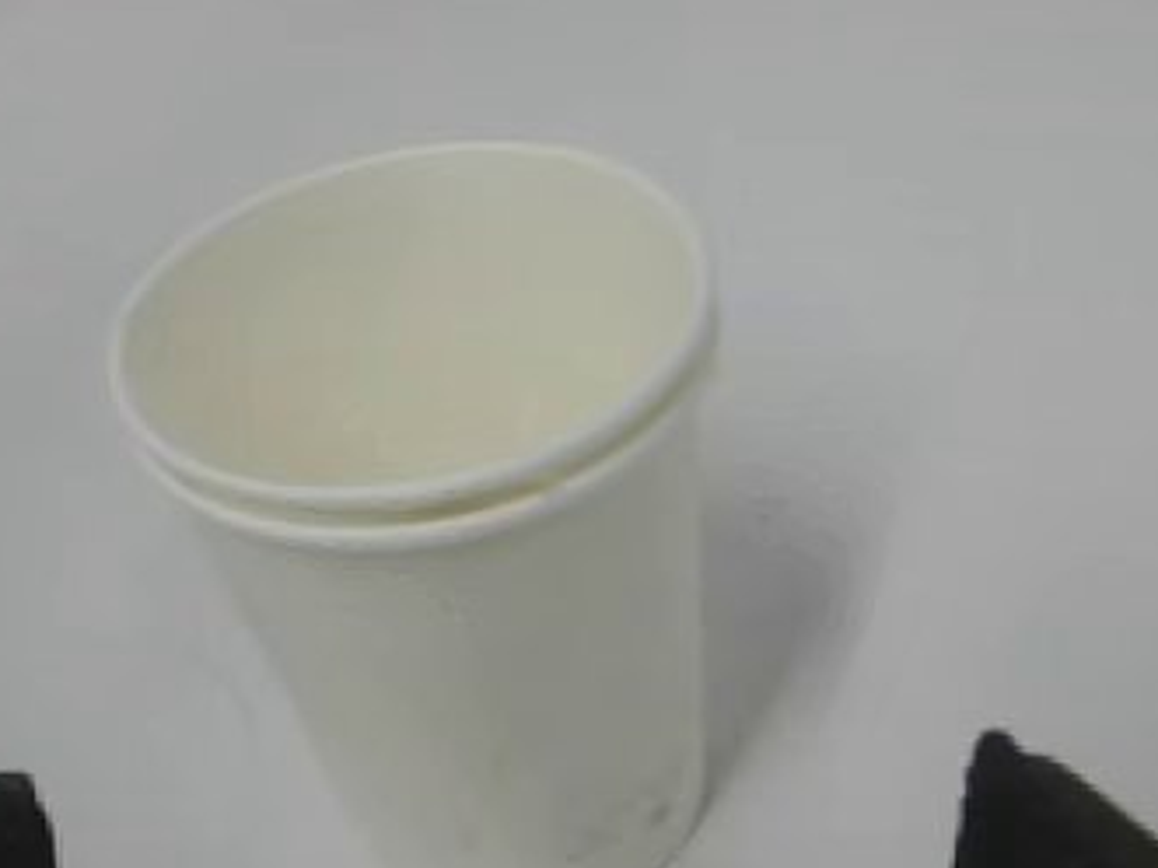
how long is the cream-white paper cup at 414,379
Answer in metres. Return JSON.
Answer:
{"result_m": 0.103}
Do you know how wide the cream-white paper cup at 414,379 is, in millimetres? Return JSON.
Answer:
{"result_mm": 60}
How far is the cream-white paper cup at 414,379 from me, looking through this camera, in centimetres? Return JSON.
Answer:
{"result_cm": 24.0}
